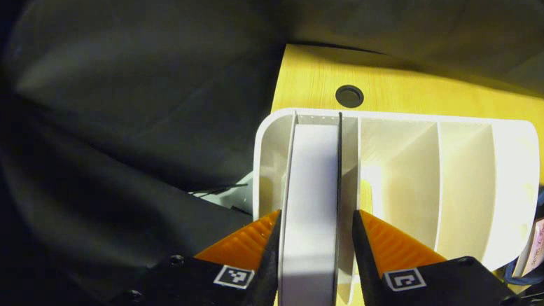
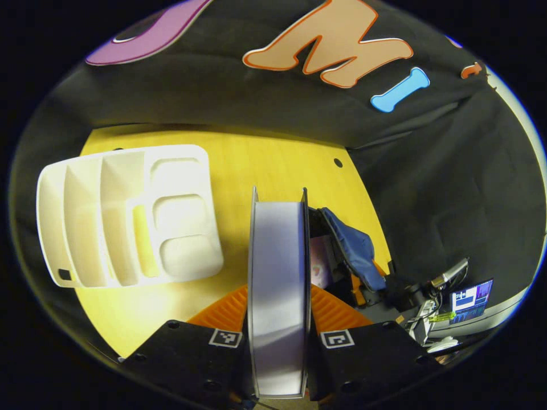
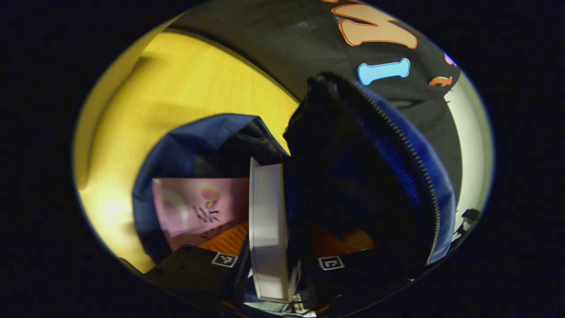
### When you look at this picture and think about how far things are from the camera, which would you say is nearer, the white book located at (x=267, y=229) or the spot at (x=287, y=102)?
white book located at (x=267, y=229)

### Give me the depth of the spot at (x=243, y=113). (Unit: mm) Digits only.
288

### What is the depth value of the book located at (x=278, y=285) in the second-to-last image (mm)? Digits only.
103

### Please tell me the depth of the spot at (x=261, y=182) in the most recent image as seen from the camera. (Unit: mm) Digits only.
116

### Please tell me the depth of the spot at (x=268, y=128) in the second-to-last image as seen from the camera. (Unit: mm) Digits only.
524

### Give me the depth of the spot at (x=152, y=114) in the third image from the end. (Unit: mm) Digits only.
374

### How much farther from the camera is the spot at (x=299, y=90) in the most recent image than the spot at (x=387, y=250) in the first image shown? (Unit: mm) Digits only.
435

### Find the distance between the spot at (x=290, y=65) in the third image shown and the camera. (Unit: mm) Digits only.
365

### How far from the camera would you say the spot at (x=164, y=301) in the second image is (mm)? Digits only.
296

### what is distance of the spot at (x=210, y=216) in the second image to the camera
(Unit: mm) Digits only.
272

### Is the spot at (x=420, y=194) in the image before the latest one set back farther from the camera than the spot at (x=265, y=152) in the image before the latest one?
Yes

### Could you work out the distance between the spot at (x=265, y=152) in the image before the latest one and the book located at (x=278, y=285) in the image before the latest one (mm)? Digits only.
528

